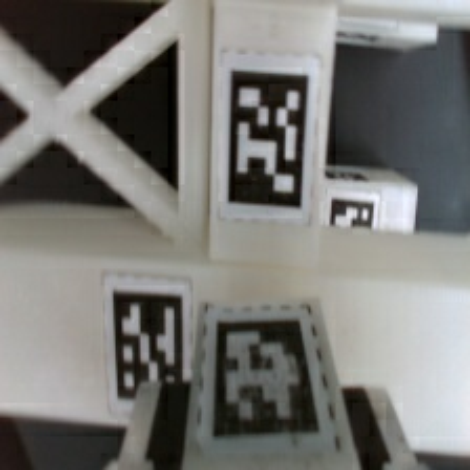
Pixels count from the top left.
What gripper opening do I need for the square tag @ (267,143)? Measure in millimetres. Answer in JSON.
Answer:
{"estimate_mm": 26}
